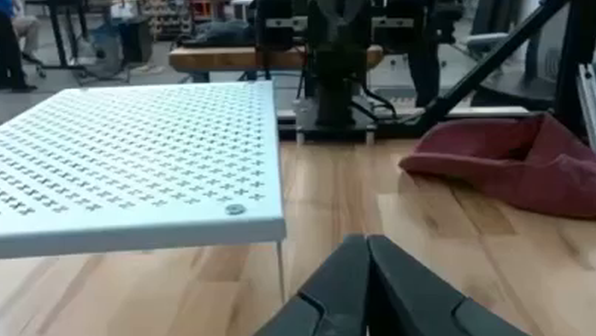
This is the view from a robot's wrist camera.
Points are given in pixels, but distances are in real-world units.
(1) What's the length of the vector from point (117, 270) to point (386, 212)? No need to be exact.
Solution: roughly 27 centimeters
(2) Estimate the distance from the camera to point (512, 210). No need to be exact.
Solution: roughly 50 centimeters
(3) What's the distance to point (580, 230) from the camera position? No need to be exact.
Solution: roughly 45 centimeters
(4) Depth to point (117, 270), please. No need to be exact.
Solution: roughly 42 centimeters
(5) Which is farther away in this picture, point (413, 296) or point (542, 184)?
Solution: point (542, 184)
